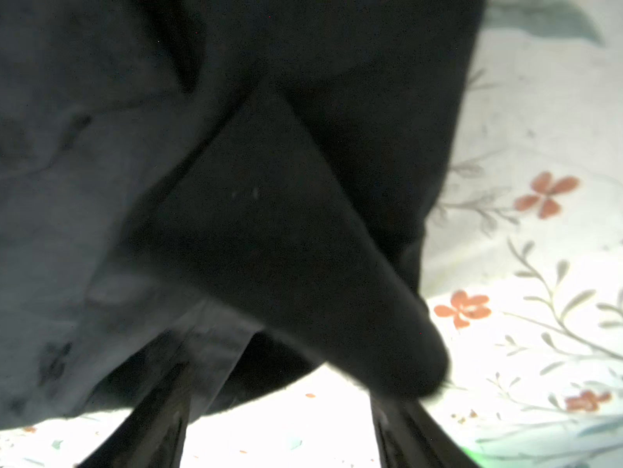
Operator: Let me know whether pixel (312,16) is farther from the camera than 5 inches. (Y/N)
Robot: N
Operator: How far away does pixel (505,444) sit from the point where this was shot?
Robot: 6.1 inches
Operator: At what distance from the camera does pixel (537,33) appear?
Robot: 2.7 inches
